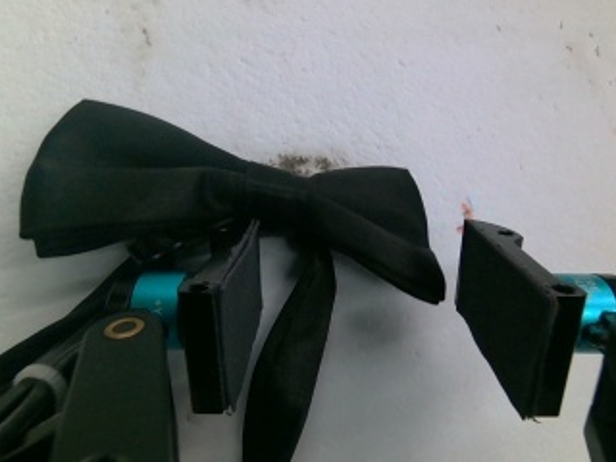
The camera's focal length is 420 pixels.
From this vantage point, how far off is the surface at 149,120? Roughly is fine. about 0.09 meters
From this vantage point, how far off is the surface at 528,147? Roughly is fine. about 0.15 meters
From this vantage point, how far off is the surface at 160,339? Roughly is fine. about 0.06 meters
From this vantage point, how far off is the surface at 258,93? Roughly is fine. about 0.13 meters
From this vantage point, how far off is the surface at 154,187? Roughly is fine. about 0.09 meters
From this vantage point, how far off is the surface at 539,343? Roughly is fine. about 0.07 meters
